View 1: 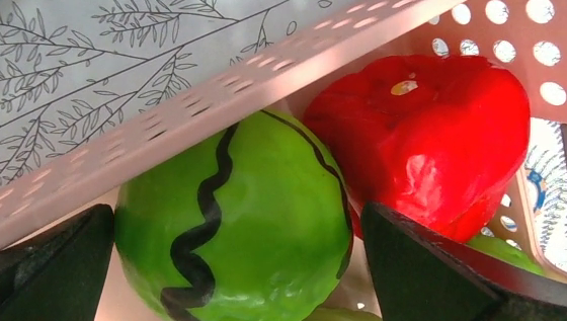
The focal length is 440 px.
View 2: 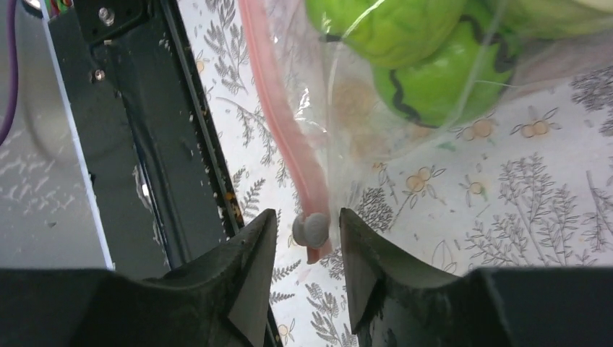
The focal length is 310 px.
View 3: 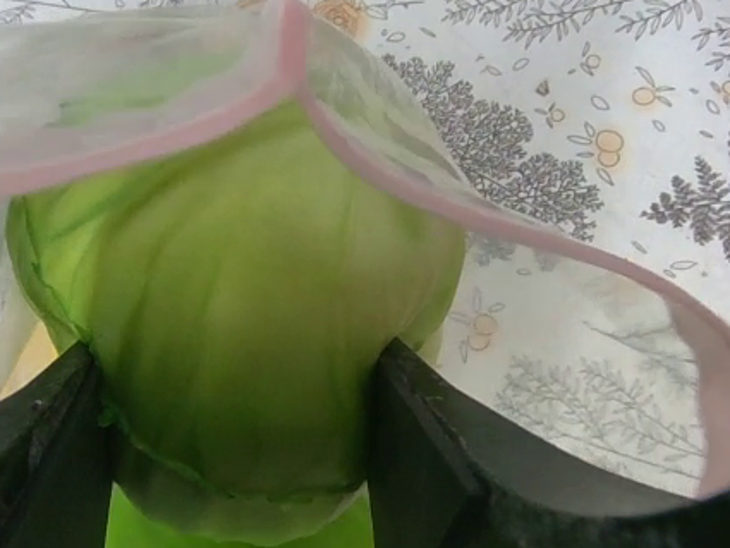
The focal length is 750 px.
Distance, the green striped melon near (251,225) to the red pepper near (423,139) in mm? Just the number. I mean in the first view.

63

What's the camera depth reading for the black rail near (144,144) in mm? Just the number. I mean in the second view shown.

285

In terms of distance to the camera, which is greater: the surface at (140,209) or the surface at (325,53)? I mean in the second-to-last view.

surface at (140,209)

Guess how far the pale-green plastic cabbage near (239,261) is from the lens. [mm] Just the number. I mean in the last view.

113

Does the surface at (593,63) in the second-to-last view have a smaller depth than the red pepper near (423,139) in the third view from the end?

No.

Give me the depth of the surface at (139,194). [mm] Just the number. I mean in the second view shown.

281

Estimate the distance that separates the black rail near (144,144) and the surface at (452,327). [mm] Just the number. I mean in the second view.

302

